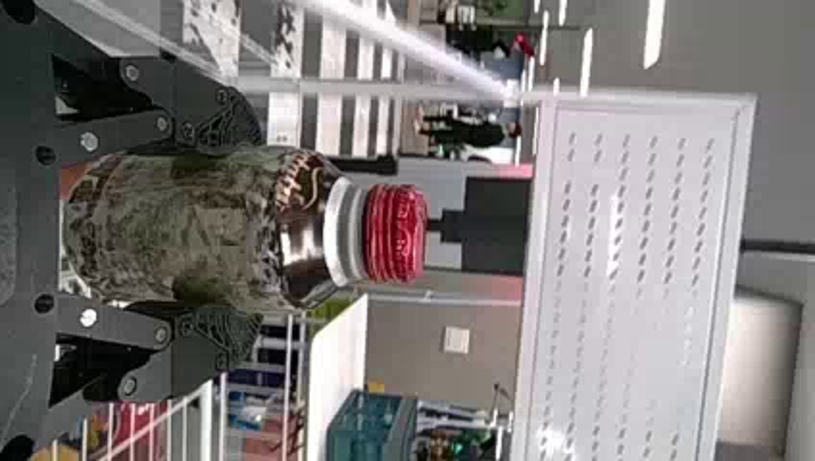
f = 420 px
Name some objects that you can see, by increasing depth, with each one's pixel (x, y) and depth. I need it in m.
- white perforated metal panel: [637, 202]; 0.393 m
- teal plastic crate: [368, 427]; 1.346 m

